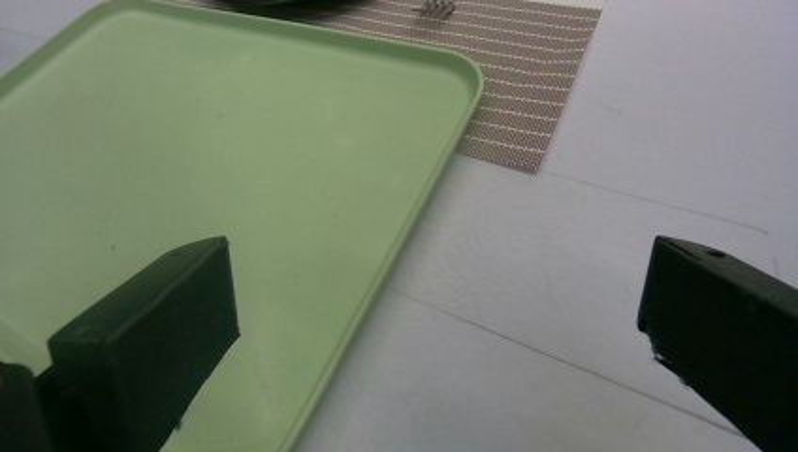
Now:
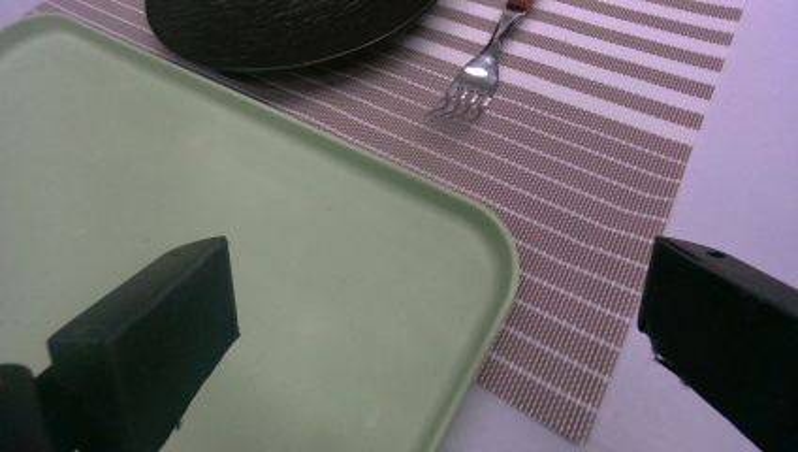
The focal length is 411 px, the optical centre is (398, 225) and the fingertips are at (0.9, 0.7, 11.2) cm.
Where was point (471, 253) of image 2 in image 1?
[452, 86]
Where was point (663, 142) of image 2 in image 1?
[580, 10]
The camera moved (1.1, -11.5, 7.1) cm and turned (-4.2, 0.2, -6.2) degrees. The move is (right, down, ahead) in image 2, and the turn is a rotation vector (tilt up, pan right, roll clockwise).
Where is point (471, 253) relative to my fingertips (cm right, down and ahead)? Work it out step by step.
Same point in image 1: (452, 86)
Lens distortion: small
Corrected for the turn = (452, 86) rotated by (4.2, -0.2, 6.2) degrees = (469, 58)
Disparity in y = 58 - 253 = -195 px
Pixels from centre = 58 - 225 = -167 px
Depth = (focal length * move down - pixels from centre * move ahead) / disparity = (411 * (-11.5) - (-167) * 7.1) / (-195) = (-4726.5 - (-1185.7)) / (-195) = -3540.8 / (-195) = 18.2 cm
Right of the camera = (x - centre x) * depth / focal length = (471 - 398) * 18.2 / 411 = 3.2 cm
Down from the camera = (y - centre y) * depth / focal length = (253 - 225) * 18.2 / 411 = 1.2 cm
From the fingertips = (right, down, depth) - fingertips = (3.2, 1.2, 18.2) - (0.9, 0.7, 11.2) = (2.3, 0.5, 7.0) cm
Would closing now pinch that exact spot? no
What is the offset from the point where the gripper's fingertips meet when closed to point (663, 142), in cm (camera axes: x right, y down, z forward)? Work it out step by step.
Same point in image 1: (580, 10)
Lens distortion: small
Corrected for the turn = (580, 10) rotated by (4.2, -0.2, 6.2) degrees = (610, -7)
Disparity in y = -7 - 142 = -149 px
Pixels from centre = -7 - 225 = -232 px
Depth = (focal length * move down - pixels from centre * move ahead) / disparity = (411 * (-11.5) - (-232) * 7.1) / (-149) = (-4726.5 - (-1647.2)) / (-149) = -3079.3 / (-149) = 20.7 cm
Right of the camera ~ 13.5 cm
Down from the camera ~ -4.2 cm
From the fingertips = (right, down, depth) - fingertips = (13.5, -4.2, 20.7) - (0.9, 0.7, 11.2) = (12.6, -4.9, 9.5) cm
Would closing now pinch that exact spot? no
